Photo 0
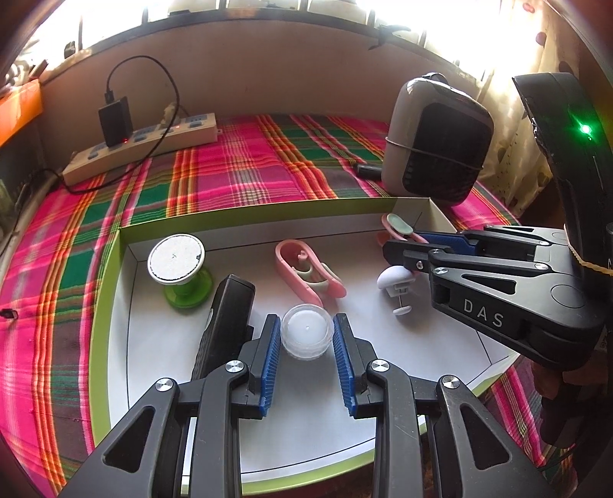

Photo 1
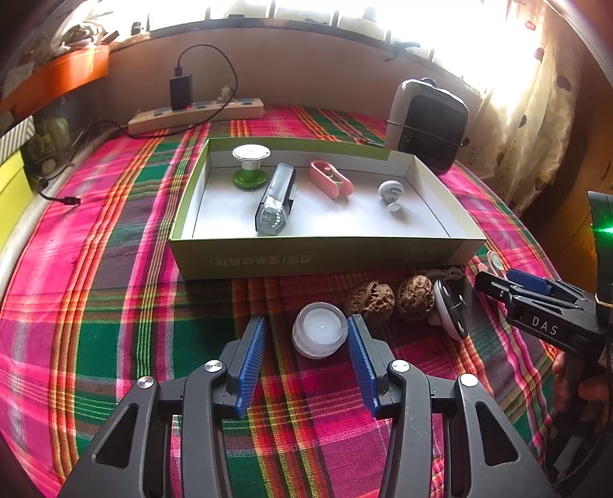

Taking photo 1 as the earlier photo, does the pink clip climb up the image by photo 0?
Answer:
no
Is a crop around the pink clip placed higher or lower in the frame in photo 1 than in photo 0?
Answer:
higher
